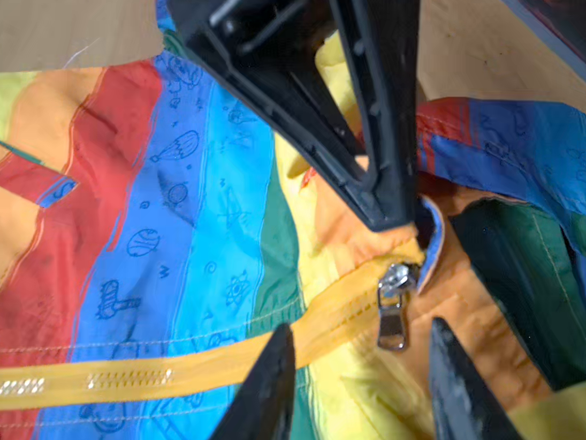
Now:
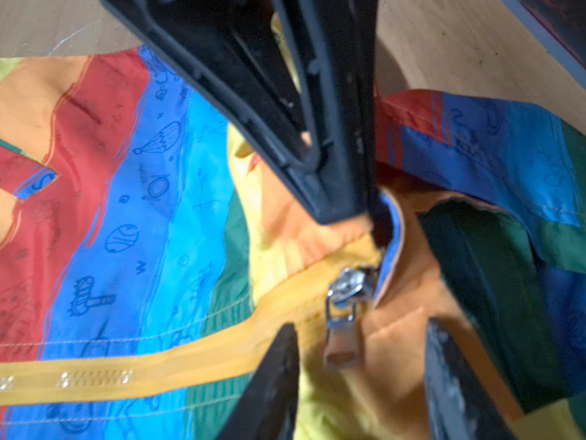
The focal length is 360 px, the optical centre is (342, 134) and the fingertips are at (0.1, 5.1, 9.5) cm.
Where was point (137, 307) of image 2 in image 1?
[164, 310]
